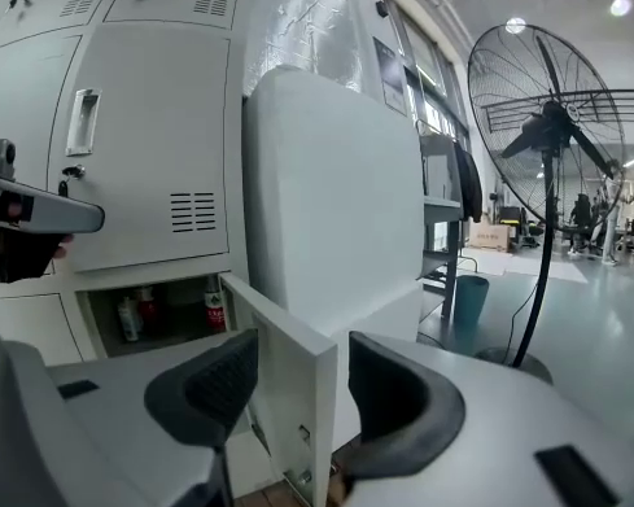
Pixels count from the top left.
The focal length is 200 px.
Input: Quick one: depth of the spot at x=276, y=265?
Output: Approximately 0.32 metres.
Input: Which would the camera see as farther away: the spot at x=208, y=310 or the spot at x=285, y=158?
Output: The spot at x=208, y=310, it's more distant.
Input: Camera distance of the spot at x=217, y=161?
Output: 0.27 metres from the camera.
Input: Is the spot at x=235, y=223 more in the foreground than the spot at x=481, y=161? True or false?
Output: True.
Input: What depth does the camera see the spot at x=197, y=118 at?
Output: Somewhere near 0.24 metres.
